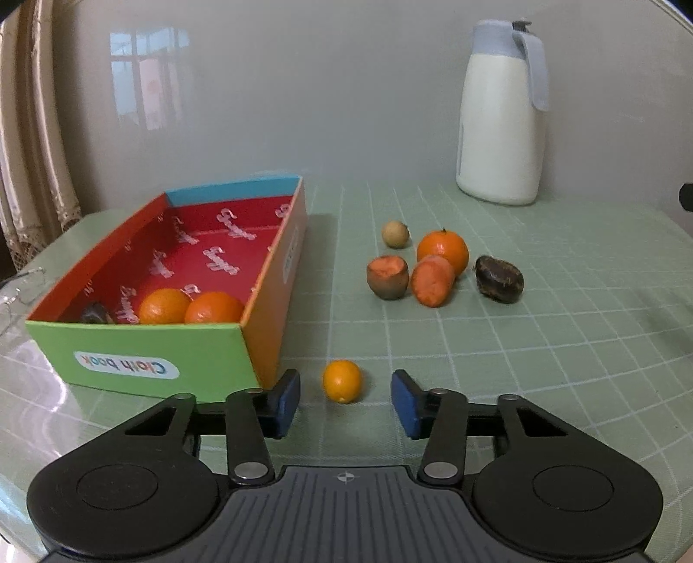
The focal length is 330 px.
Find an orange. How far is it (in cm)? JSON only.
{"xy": [342, 380], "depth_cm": 16.2}
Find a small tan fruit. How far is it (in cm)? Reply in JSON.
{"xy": [395, 233], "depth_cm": 29.5}
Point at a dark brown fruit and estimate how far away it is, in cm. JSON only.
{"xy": [499, 280], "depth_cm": 22.0}
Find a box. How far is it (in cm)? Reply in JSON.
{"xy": [234, 239], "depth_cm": 33.5}
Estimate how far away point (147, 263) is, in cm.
29.4
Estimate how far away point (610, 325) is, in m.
0.202
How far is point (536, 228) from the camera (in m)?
0.346
